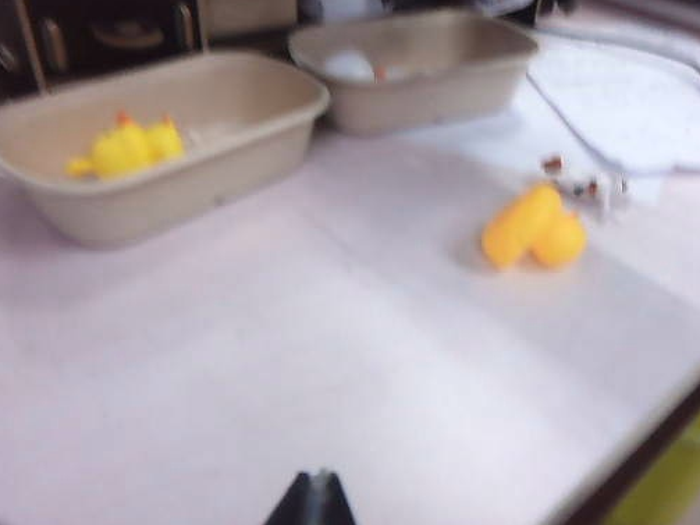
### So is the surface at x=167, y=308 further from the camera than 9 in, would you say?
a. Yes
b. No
a

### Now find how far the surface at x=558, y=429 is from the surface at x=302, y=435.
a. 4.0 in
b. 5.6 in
a

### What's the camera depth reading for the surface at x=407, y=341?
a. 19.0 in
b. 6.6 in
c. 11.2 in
c

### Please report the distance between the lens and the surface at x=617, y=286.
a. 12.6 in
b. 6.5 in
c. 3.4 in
a

